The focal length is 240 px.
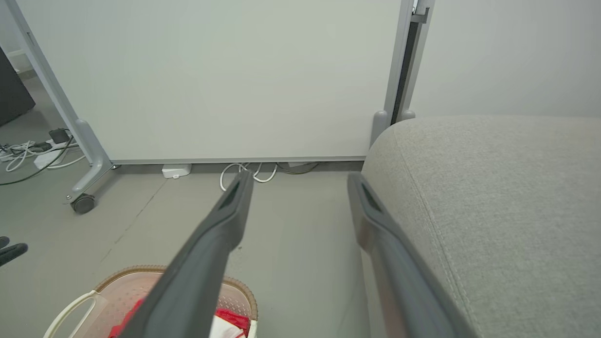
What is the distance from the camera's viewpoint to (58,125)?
1327mm

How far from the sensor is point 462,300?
0.613ft

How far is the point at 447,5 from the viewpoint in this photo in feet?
1.713

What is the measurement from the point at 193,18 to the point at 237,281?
0.597 meters

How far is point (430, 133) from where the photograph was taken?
36.5cm

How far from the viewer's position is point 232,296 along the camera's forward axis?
15.89 inches

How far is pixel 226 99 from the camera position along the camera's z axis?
68.6 cm

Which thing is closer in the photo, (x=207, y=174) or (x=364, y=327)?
(x=364, y=327)

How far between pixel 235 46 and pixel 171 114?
0.971 feet

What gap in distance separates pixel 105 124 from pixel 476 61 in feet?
3.624

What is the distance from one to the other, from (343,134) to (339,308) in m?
0.475

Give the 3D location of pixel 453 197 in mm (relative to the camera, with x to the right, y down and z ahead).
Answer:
(168, 31, 257)

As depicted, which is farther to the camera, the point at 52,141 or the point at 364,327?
the point at 52,141

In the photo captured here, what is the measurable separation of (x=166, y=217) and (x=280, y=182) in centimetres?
36.5

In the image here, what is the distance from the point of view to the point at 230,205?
0.280ft

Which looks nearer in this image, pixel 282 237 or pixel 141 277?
pixel 141 277

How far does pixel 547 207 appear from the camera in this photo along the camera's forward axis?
8.59 inches

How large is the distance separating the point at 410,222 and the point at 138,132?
0.837 meters

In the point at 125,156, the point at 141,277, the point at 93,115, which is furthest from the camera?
the point at 125,156

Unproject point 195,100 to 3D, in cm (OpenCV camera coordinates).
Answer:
(-30.8, -20.0, 69.1)

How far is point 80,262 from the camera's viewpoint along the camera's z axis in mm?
597

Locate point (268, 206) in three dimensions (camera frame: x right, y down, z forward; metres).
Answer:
(-0.099, 0.116, 0.735)

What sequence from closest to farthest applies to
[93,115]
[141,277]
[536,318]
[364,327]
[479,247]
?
1. [536,318]
2. [479,247]
3. [141,277]
4. [364,327]
5. [93,115]
